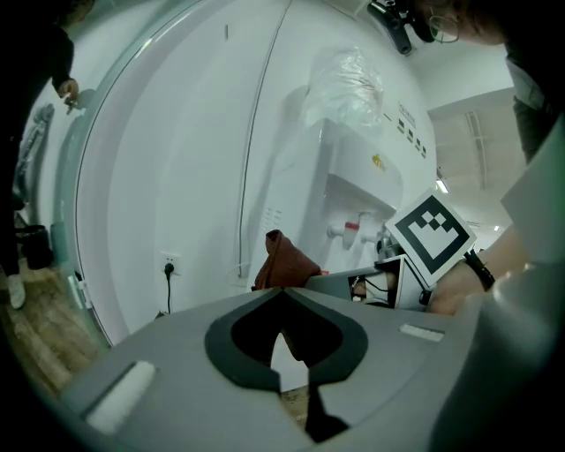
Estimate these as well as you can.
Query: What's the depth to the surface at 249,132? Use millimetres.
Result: about 418 mm
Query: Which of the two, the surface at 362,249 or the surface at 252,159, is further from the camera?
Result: the surface at 252,159
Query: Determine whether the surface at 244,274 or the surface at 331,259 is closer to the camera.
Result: the surface at 331,259
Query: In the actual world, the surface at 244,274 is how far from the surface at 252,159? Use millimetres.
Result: about 439 mm
